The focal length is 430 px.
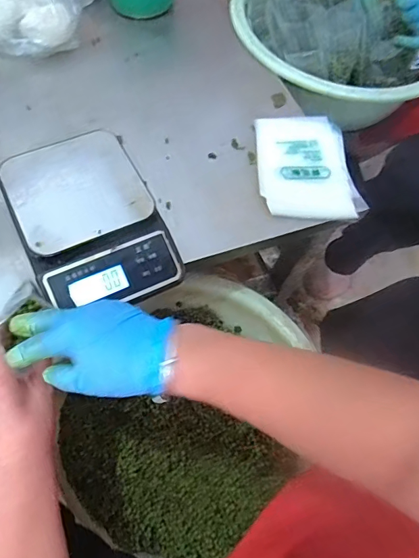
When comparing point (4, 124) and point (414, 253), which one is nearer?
point (4, 124)

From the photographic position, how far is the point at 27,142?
1.821 feet

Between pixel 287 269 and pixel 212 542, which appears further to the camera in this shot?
pixel 287 269

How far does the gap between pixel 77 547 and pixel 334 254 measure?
69.3 cm

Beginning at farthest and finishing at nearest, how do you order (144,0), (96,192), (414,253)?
(414,253) > (144,0) > (96,192)

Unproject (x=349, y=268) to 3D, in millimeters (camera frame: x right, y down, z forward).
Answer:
(275, -21, 888)

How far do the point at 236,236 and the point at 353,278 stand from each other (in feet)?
1.867

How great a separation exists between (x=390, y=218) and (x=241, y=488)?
555 millimetres

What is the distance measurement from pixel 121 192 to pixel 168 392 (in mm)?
253

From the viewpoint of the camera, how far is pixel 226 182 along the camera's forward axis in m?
0.569

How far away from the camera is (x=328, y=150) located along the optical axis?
592 mm

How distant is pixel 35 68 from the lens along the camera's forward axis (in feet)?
2.065

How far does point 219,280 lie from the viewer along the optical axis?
2.085ft

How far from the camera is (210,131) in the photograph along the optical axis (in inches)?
24.08

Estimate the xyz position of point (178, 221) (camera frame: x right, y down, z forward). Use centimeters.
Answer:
(-3.9, -7.1, 52.8)

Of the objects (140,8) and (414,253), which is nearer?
(140,8)

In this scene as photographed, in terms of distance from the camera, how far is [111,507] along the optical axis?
51.5cm

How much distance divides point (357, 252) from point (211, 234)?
0.448 meters

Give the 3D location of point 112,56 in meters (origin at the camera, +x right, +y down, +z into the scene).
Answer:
(-0.156, -0.356, 0.673)

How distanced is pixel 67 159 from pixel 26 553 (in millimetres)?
389

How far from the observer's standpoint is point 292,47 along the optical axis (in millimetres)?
671

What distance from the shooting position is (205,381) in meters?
0.309

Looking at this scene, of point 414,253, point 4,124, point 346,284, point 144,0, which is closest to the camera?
point 4,124
